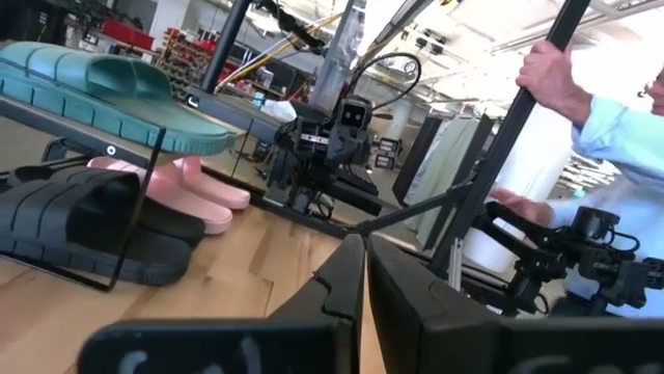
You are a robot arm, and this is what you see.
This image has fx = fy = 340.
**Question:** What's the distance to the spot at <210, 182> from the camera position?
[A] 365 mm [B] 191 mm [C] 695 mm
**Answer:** C

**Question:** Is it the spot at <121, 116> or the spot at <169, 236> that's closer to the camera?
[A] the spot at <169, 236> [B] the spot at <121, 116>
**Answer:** B

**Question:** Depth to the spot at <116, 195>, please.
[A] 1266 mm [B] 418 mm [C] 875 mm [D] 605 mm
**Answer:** B

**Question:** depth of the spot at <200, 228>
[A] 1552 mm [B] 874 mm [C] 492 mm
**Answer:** C

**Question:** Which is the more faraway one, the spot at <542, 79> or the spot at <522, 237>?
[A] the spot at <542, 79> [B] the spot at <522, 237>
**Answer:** B

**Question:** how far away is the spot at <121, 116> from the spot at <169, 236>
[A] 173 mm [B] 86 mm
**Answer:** A

